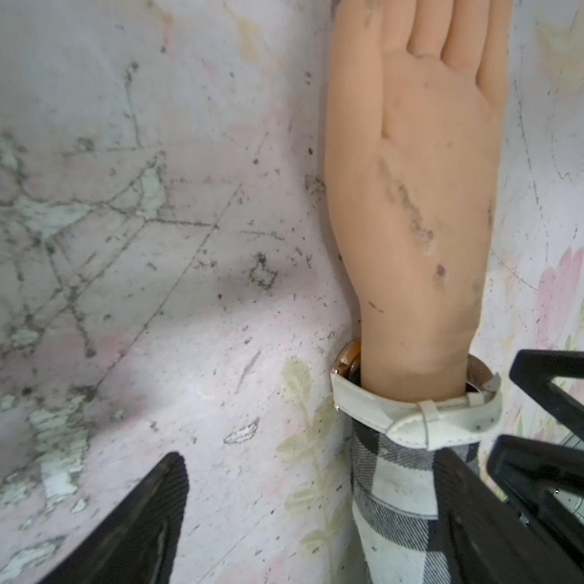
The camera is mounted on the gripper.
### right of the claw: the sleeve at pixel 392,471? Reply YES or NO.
YES

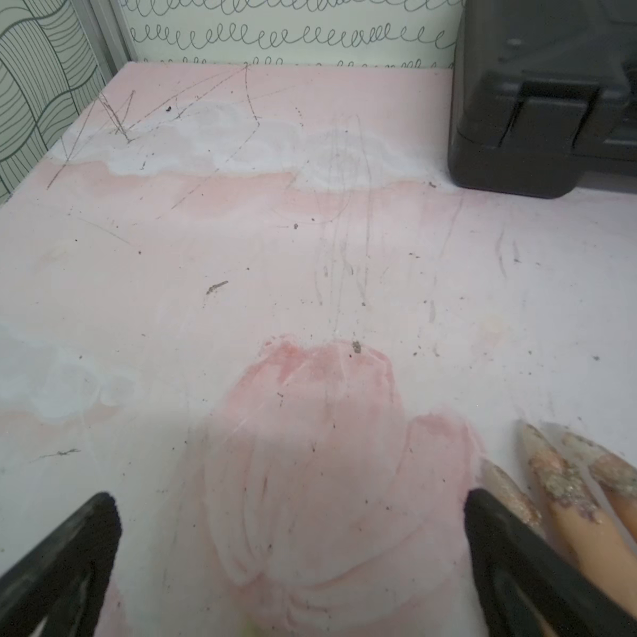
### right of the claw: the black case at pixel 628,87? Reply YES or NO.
YES

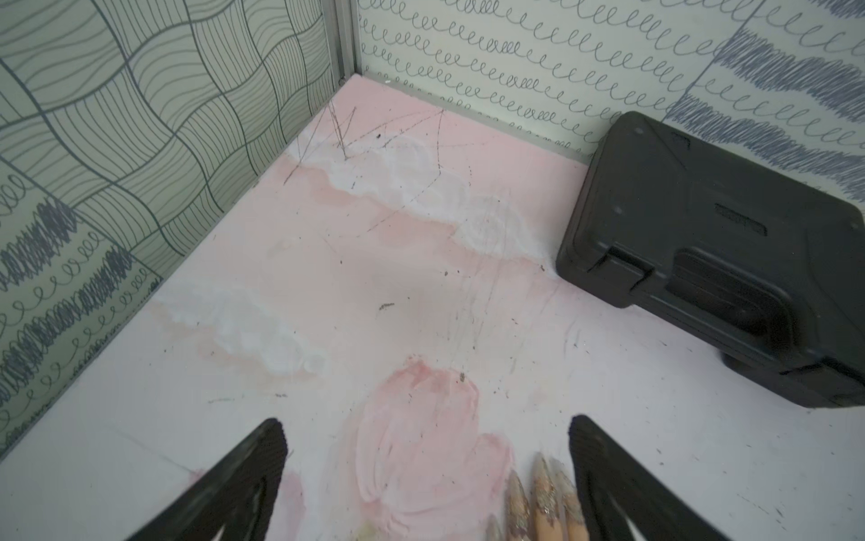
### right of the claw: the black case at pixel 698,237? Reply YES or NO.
YES

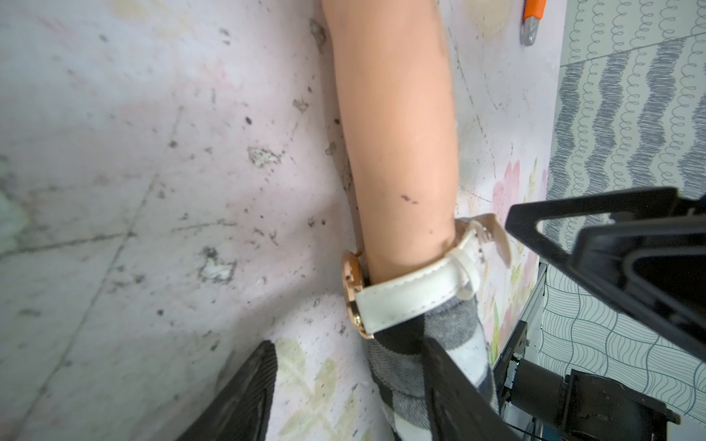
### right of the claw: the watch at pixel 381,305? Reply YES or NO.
YES

